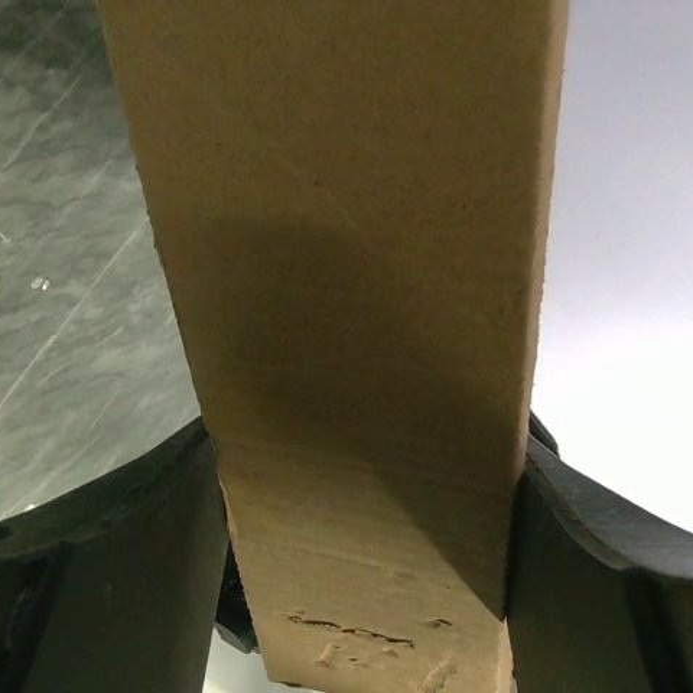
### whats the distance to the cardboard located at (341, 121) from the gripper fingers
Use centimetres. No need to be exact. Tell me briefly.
Estimated at 8 cm.

